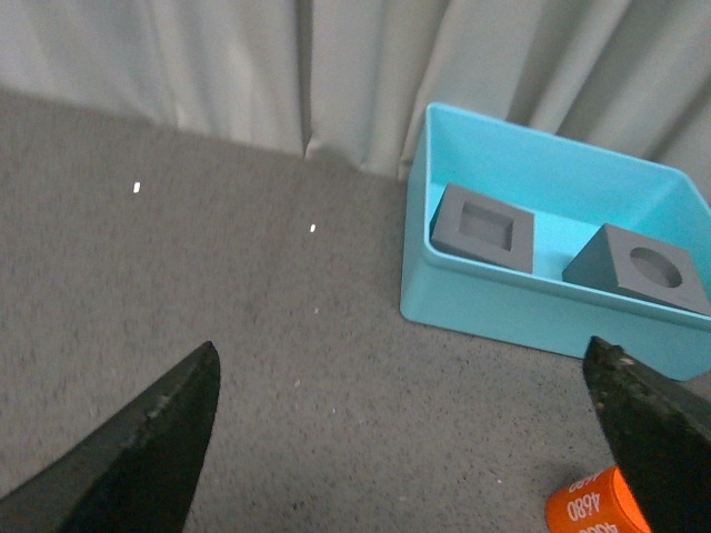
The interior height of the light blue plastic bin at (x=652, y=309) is 4.0 in.
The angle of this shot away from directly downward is 44 degrees.
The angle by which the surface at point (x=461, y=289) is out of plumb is 7 degrees.
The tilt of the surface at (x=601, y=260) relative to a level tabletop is 89 degrees.
